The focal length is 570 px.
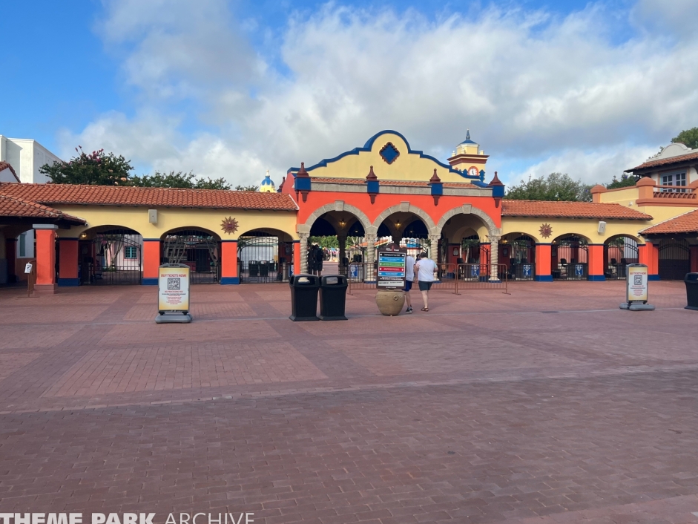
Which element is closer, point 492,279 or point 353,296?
point 353,296

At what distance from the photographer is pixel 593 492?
4.44 m

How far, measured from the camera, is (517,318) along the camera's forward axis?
48.7ft

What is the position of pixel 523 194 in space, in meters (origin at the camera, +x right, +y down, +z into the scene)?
(16.34, -6.36, 53.76)

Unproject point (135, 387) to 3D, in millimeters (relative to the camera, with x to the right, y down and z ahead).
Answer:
(-2788, 1631, 7476)

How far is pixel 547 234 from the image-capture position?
31469 millimetres

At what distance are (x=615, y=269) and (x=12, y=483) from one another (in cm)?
3610

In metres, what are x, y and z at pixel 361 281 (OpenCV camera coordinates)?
(0.62, 0.96, 28.10)

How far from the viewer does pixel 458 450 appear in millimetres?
5273

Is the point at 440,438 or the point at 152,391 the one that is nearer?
the point at 440,438

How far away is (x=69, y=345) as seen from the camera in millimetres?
10464

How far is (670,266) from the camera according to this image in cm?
3356

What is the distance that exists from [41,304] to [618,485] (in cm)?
1735

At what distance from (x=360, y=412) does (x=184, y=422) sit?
191 centimetres

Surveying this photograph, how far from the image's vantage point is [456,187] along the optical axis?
29.7 m

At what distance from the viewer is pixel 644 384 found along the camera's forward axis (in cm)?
779

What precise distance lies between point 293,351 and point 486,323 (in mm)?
5614

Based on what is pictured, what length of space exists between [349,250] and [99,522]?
42.3m

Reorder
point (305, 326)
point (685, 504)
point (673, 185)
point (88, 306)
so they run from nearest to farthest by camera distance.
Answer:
1. point (685, 504)
2. point (305, 326)
3. point (88, 306)
4. point (673, 185)

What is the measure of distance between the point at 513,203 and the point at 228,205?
624 inches

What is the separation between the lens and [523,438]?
5.61 metres

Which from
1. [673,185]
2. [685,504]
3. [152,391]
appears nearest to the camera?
[685,504]

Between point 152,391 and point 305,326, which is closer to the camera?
point 152,391
